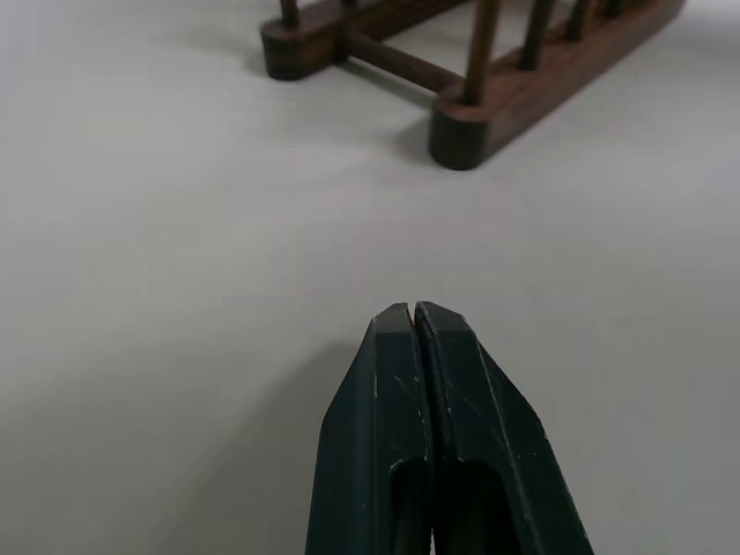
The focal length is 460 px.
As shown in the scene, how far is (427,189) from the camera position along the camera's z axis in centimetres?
15.6

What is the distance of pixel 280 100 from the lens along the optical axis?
19.2 cm

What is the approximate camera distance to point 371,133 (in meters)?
0.177

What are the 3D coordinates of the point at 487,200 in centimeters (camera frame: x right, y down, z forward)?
(3.9, -2.7, 15.2)

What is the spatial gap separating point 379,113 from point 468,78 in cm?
4.5

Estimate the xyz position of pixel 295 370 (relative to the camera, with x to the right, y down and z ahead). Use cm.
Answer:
(-1.8, 2.1, 10.6)

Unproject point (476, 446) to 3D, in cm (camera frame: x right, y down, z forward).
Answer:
(1.4, 2.2, 5.9)

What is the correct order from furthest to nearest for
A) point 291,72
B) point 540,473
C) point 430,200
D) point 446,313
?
point 291,72 > point 430,200 > point 446,313 > point 540,473

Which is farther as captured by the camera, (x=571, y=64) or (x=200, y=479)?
(x=571, y=64)

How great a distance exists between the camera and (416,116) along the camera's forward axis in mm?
185

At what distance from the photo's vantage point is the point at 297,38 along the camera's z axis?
0.631ft

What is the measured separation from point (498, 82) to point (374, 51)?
0.194ft

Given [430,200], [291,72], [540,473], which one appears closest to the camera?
[540,473]

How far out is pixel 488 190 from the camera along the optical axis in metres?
0.156

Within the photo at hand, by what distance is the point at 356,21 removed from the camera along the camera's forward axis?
0.211 metres

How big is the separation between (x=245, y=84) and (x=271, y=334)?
0.448ft

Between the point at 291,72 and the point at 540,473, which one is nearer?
the point at 540,473

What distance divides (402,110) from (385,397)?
15.2 cm

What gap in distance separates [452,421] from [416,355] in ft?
0.046

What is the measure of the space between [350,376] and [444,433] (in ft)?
0.055

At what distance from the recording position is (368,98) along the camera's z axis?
0.637 ft

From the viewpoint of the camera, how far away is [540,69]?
17.6 centimetres
